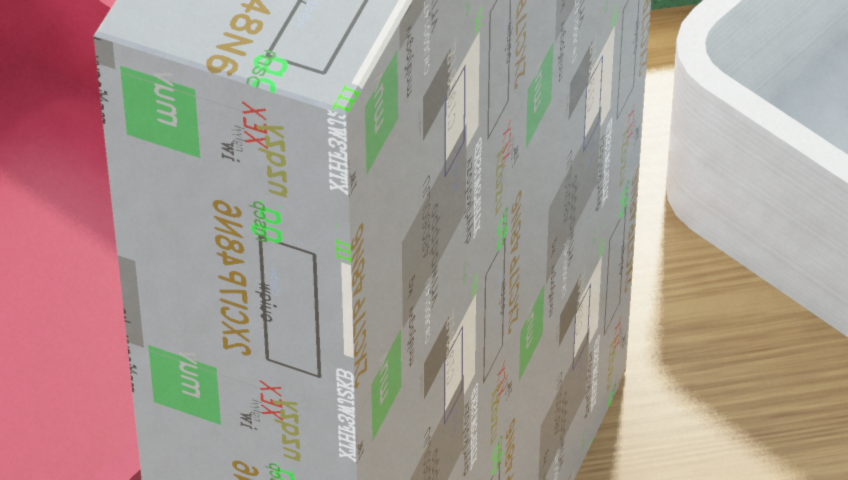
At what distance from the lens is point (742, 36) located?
1062mm

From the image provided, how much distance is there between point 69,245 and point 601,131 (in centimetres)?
21.6

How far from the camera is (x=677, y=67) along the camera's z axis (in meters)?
1.038

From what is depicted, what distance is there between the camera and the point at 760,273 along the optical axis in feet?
3.488

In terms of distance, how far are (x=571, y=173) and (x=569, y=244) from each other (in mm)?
29

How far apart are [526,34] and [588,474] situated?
24.0 cm

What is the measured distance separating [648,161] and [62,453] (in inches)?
7.87

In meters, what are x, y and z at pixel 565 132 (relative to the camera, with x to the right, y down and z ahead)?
(0.034, -0.026, 0.875)

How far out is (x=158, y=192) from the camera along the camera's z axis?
0.737 metres

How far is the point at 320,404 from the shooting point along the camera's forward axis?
0.771 meters

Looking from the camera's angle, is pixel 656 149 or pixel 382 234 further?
pixel 656 149

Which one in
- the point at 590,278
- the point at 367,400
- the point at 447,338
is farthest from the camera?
the point at 590,278

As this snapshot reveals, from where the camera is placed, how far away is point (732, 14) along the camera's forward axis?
41.25 inches

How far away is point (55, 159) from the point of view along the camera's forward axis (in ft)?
3.573

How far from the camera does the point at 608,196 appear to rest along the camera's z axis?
94.5 centimetres

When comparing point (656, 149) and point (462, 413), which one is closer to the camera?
point (462, 413)

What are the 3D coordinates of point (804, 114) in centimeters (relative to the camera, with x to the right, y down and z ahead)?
(11.4, -3.8, 110.0)

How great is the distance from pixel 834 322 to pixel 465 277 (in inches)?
9.91

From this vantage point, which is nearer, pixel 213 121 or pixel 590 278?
pixel 213 121

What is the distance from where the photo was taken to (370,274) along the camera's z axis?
74.6 cm

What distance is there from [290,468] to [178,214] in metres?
0.080

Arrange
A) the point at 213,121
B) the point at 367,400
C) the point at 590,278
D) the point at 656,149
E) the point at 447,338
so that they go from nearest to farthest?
the point at 213,121 < the point at 367,400 < the point at 447,338 < the point at 590,278 < the point at 656,149

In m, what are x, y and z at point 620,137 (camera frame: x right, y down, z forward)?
(0.050, -0.026, 0.937)
